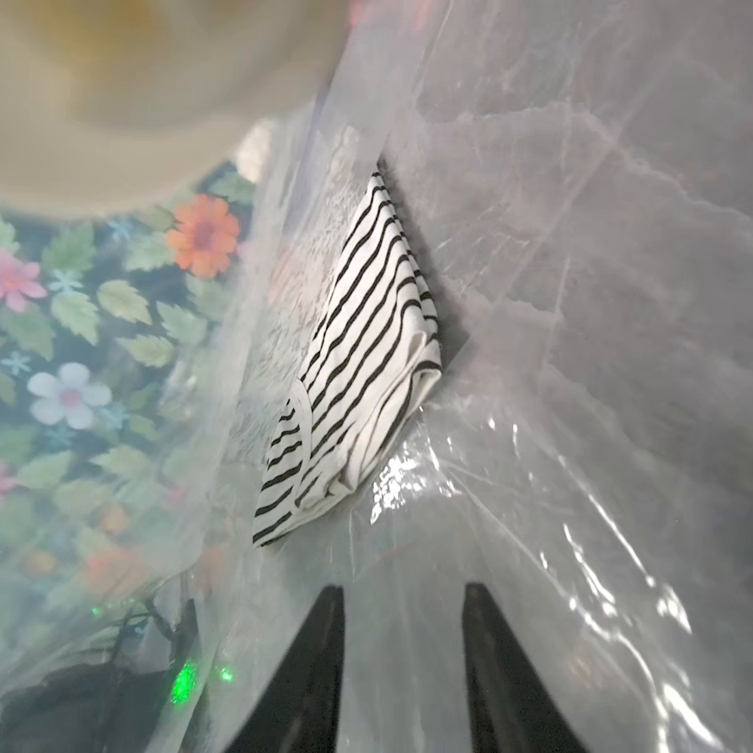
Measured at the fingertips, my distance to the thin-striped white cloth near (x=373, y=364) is 155 mm.
